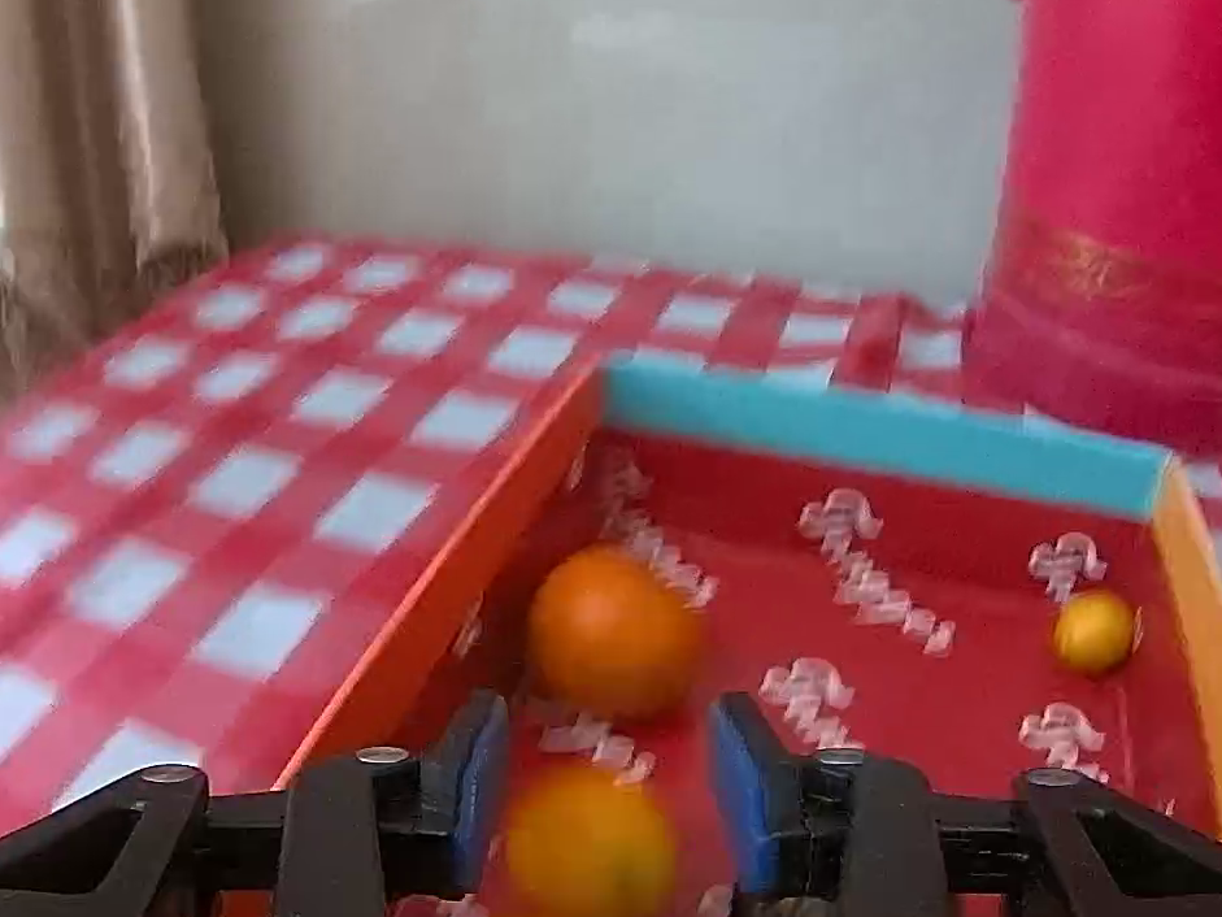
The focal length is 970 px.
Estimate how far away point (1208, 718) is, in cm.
17.5
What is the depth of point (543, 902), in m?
0.171
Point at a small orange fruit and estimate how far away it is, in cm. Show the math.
Location: (616, 640)
Edge pixels: (534, 597), (693, 677)
Size in pixels = sqrt((693 - 534)^2 + (677 - 597)^2) = 178 px
Real size ≈ 4.1 cm
Depth = focal length * real size / size in pixels = 970 * 4.1 / 178 = 22.3 cm
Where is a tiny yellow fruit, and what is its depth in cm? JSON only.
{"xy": [1100, 629], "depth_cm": 23.2}
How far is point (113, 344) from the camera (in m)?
0.420
